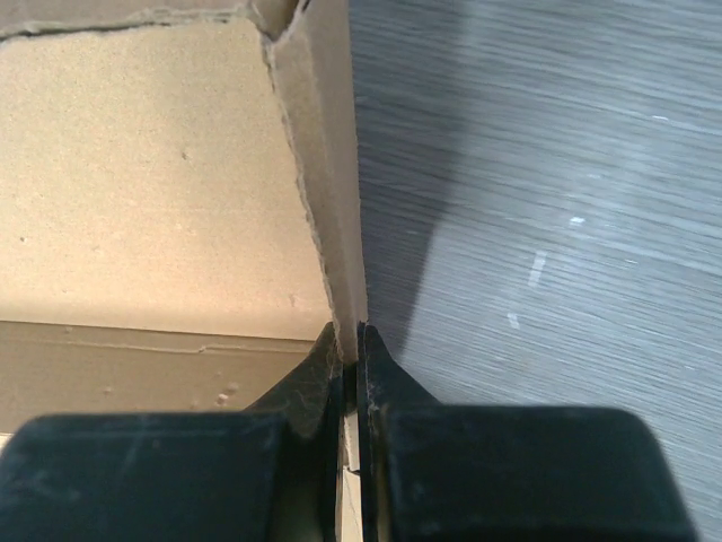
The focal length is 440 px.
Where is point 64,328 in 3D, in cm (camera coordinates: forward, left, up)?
(22.7, 15.0, -2.7)

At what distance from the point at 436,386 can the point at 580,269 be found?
0.301 feet

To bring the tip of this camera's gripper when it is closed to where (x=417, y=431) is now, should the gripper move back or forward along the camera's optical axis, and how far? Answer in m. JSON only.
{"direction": "back", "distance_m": 0.113}

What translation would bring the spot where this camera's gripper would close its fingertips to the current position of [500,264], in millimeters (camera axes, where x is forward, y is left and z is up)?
(35, -63, 23)

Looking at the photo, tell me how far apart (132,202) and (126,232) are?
0.02 meters

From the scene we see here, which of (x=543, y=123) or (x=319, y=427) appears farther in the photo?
(x=543, y=123)

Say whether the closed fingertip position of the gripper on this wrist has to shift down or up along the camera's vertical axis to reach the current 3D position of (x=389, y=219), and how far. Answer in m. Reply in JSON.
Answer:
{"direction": "up", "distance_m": 0.042}

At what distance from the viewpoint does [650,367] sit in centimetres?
18.7

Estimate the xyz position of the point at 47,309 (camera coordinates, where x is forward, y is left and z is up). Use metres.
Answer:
(0.220, 0.154, -0.017)

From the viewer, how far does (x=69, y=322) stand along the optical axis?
22.6 centimetres

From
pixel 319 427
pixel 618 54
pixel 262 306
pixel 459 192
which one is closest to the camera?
pixel 319 427

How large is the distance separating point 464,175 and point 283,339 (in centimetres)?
11.6

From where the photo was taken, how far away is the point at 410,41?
0.15m

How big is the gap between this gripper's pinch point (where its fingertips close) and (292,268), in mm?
52

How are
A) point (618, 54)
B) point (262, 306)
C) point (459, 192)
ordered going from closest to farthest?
point (618, 54)
point (459, 192)
point (262, 306)

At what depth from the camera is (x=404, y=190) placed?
0.593 feet

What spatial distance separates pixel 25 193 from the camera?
173 mm

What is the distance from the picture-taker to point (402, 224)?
7.41 inches

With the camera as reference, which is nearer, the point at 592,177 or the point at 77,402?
the point at 592,177

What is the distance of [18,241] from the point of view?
19.0 cm

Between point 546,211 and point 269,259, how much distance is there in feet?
0.37

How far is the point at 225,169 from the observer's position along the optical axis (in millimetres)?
161

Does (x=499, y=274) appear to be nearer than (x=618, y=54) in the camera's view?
No

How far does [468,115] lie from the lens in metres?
0.16

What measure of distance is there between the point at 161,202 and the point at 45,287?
3.48 inches

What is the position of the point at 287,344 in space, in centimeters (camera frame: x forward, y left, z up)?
(21.8, 3.3, -3.4)

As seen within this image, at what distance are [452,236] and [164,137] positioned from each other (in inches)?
4.57
